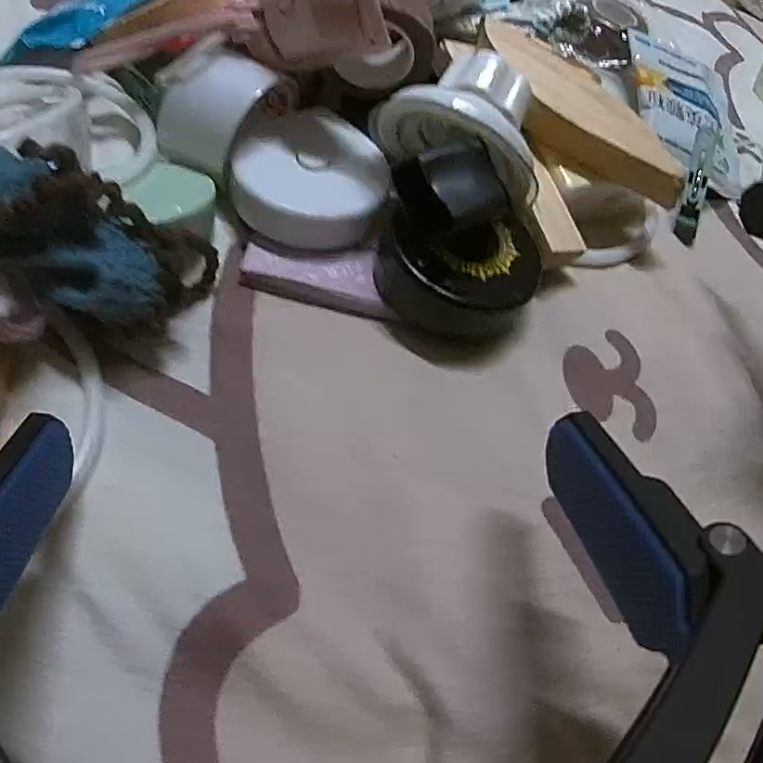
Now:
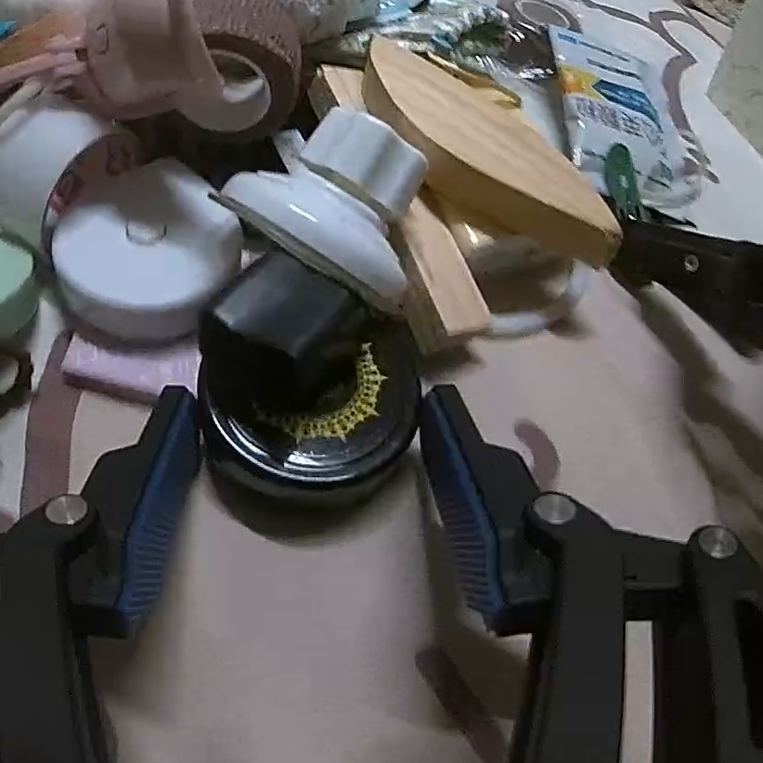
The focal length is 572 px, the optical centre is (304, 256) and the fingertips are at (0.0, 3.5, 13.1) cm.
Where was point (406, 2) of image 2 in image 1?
out of view
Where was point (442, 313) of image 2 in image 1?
[547, 235]
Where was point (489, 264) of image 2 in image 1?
[577, 207]
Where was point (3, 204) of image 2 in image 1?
[185, 133]
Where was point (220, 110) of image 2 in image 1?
[363, 70]
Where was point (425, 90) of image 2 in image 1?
[532, 62]
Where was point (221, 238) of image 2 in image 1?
[377, 170]
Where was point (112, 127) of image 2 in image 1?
[281, 76]
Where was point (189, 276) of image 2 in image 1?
[357, 195]
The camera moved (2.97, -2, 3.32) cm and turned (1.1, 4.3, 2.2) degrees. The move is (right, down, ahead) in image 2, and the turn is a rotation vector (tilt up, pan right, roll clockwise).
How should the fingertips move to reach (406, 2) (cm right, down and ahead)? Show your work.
Match in image 1: out of view, so can't triangulate
Estimated depth ≈ 20.5 cm
Right of the camera ≈ 4.0 cm
Down from the camera ≈ -9.9 cm
Offset = (right, down, depth) - fingertips = (4.0, -9.9, 20.5) - (0.0, 3.5, 13.1) = (4.0, -13.4, 7.4) cm
Would the fingertips close on that exact spot? no
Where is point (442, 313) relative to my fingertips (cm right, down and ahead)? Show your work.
Match in image 1: (547, 235)
Lens distortion: large, but it mostly cancels out here
Without the rotation = (547, 235) rotated by (-1.1, -4.3, -2.2) degrees = (497, 238)
Disparity in y = 238 - 313 = -75 px
Pixels from centre = 238 - 256 = -18 px
Depth = (focal length · move down - pixels from centre · move ahead) / disparity = (572 · (-2) - (-18) · 3.32) / (-75) = (-1144 - (-59.76)) / (-75) = -1084.24 / (-75) = 14.5 cm
Right of the camera = (x - centre x) · depth / focal length = (442 - 304) · 14.5 / 572 = 3.5 cm
Down from the camera = (y - centre y) · depth / focal length = (313 - 256) · 14.5 / 572 = 1.4 cm
Offset = (right, down, depth) - fingertips = (3.5, 1.4, 14.5) - (0.0, 3.5, 13.1) = (3.5, -2.1, 1.4) cm
Would the fingertips close on that exact spot? no
